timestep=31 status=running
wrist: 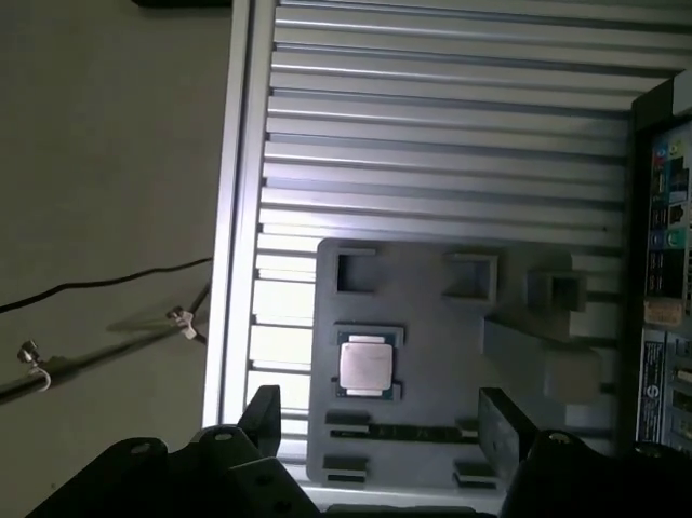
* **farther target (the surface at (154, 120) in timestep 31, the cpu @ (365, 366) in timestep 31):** The surface at (154, 120) in timestep 31
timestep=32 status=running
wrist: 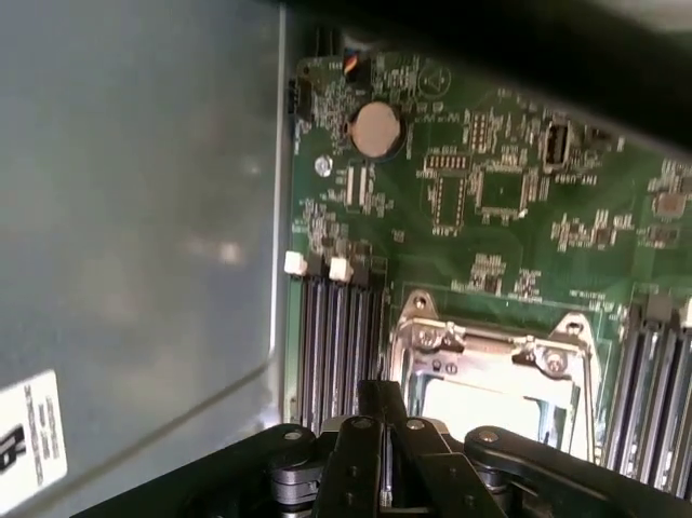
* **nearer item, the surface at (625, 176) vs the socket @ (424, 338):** The surface at (625, 176)
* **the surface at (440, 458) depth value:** 91mm
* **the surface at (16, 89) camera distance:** 88mm
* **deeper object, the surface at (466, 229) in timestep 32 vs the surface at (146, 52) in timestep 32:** The surface at (466, 229) in timestep 32
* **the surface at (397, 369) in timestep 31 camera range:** 362mm
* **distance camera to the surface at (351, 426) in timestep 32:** 112mm
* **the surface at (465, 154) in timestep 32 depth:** 156mm
